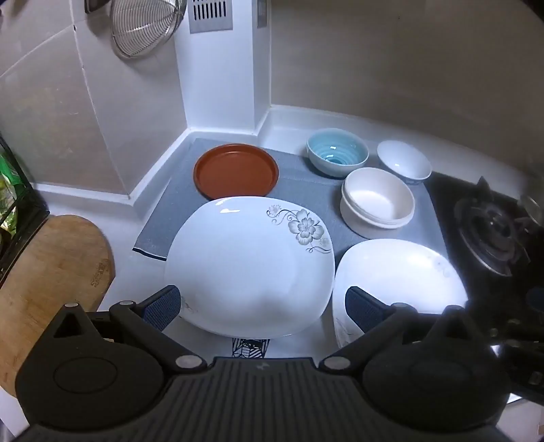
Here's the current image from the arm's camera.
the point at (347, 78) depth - 49.2 cm.
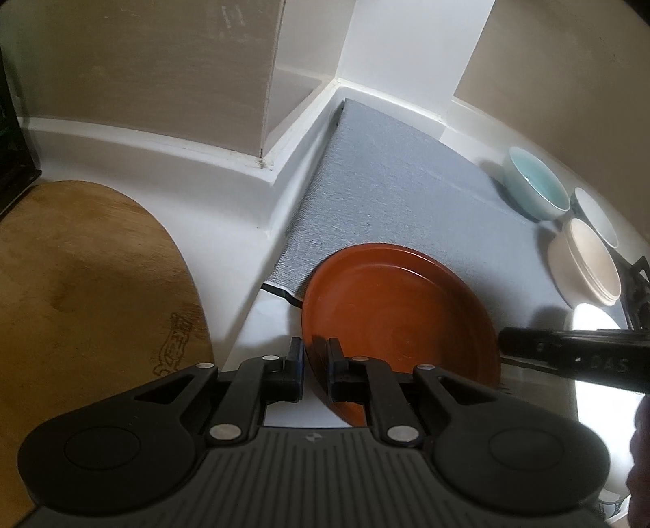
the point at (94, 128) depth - 20.4 cm.
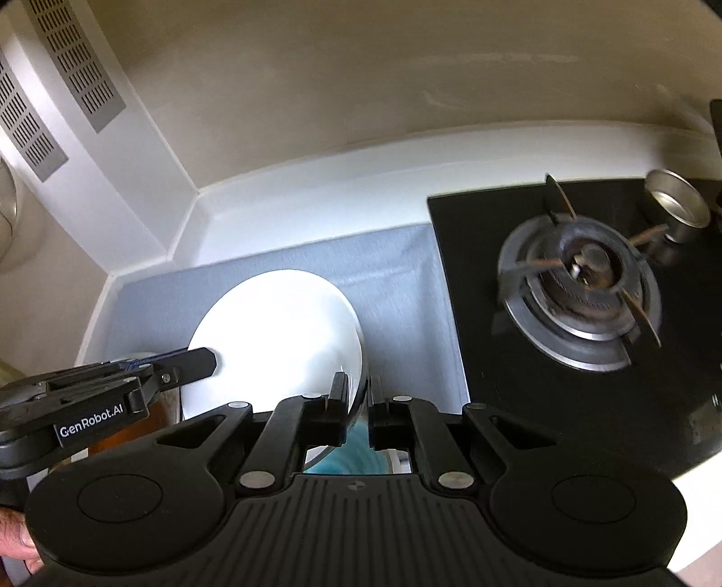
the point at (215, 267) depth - 46.7 cm.
